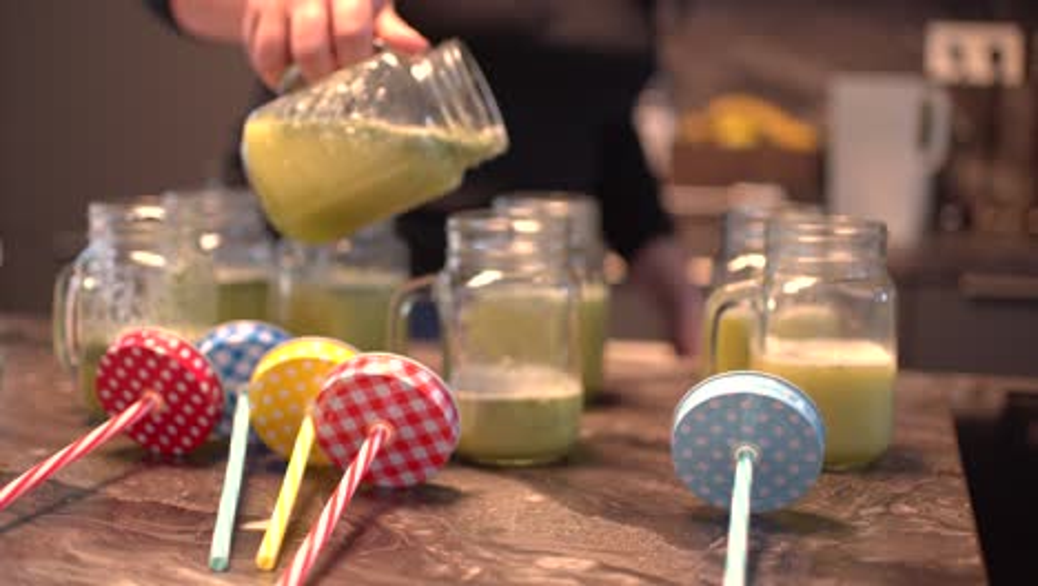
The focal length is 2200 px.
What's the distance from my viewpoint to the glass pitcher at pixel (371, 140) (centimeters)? about 118.1cm
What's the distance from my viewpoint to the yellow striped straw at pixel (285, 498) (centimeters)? about 100.4cm
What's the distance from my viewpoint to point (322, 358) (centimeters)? about 112.1cm
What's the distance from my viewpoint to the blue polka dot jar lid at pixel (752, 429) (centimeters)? about 102.1cm
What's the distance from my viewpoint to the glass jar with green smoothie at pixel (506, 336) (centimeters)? about 118.3cm
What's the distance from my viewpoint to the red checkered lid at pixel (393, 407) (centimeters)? about 106.7cm
